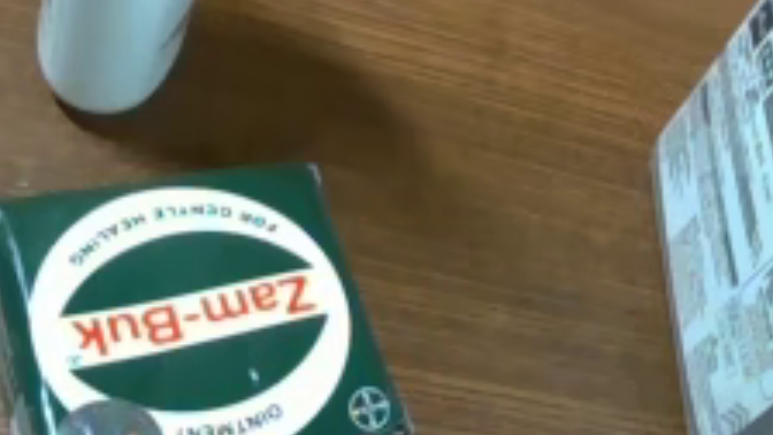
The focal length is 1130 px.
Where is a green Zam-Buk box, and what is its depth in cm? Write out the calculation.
Position in the image: (198, 384)
Edge pixels: (5, 388), (368, 319)
Apparent size = √((368 - 5)² + (388 - 319)²) = 369 px
True size ≈ 6.2 cm
Distance = focal length × true size / apparent size = 1130 × 6.2 / 369 = 19.0 cm
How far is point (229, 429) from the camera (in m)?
0.186
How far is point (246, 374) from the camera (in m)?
0.192
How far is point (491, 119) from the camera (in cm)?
29.0
